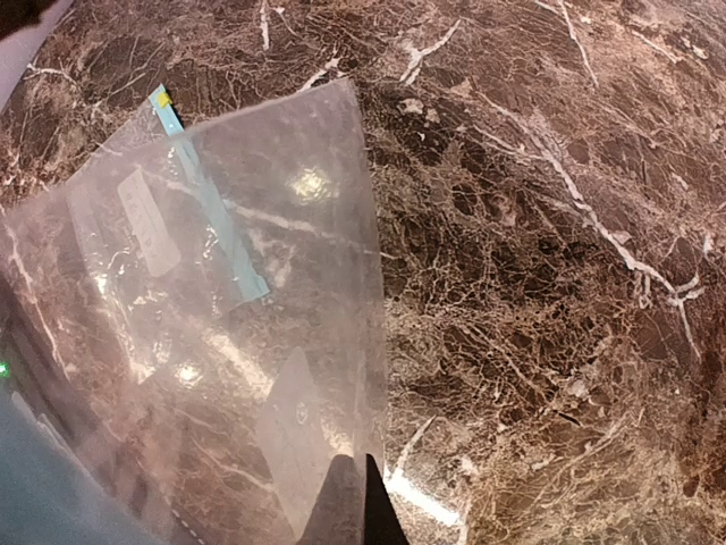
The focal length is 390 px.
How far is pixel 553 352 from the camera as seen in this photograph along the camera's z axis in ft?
0.665

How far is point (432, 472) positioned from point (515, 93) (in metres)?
0.243

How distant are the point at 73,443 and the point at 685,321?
1.577 ft

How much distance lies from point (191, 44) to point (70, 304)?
246 mm

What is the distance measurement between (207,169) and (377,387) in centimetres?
18.3

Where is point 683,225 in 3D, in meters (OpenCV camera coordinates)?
(0.217, -0.031, 0.190)

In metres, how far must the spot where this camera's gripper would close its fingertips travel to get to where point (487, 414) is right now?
0.141

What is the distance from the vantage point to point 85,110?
0.960 ft

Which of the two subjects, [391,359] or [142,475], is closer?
[391,359]

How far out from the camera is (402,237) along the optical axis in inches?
8.87

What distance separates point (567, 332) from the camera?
7.95 inches

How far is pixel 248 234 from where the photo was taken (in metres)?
0.242

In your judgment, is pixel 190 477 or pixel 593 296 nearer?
pixel 593 296

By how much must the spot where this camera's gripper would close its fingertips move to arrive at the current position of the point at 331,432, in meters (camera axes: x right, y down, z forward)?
(-0.013, 0.044, 0.130)

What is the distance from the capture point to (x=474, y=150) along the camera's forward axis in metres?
0.221

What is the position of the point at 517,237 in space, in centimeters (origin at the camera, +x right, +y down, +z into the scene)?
(9.6, -2.1, 21.2)

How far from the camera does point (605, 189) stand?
0.203 metres

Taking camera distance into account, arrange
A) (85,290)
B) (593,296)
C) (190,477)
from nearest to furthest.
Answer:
1. (593,296)
2. (190,477)
3. (85,290)

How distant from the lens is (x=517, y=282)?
0.690 ft

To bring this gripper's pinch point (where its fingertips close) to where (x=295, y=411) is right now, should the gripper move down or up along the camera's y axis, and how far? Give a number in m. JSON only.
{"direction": "down", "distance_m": 0.034}

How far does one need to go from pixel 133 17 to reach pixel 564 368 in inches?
18.98

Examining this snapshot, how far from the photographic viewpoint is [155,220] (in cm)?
25.7

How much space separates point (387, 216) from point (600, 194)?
0.136 metres

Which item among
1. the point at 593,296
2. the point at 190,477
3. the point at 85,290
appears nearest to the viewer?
the point at 593,296

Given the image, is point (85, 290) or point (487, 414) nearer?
point (487, 414)

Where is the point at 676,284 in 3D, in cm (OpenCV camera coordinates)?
(20.7, 0.7, 18.9)

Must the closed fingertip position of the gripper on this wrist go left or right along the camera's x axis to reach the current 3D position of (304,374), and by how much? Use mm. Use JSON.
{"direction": "left", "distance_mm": 30}
